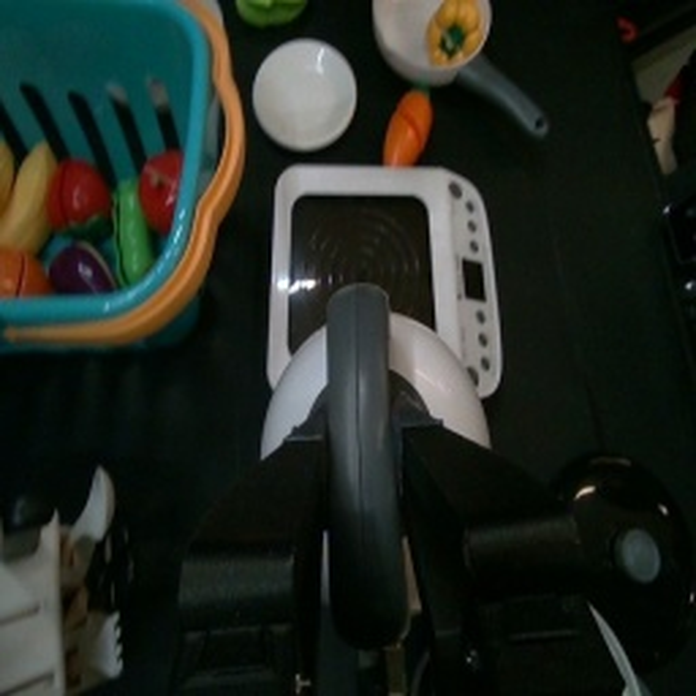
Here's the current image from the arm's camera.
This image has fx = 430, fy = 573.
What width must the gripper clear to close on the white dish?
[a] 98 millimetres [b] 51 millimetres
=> a
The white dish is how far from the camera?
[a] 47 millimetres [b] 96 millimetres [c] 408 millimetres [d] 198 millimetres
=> c
